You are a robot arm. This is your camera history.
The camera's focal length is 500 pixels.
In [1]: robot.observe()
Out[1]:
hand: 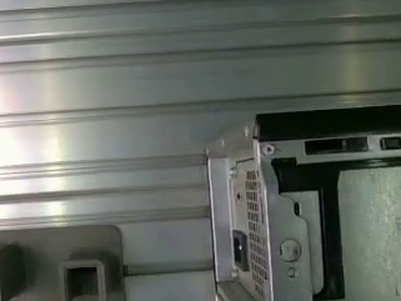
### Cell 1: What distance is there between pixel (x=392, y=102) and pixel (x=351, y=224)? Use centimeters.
20.1

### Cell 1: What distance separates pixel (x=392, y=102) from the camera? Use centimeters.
39.1

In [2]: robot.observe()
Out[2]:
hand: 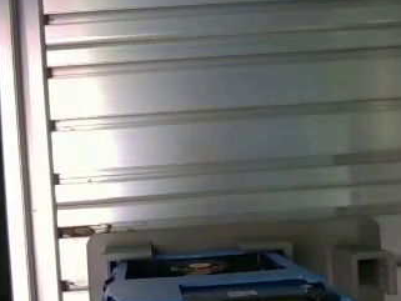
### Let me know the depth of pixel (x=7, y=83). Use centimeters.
35.5

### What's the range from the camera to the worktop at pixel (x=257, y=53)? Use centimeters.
37.7

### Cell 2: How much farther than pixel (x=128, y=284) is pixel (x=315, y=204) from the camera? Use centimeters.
13.0

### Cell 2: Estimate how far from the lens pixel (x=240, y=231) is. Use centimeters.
36.4

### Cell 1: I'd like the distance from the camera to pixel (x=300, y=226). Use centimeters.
20.4

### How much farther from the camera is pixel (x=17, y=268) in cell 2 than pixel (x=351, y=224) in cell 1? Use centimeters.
12.9

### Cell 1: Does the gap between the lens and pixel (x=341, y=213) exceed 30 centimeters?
Nope.

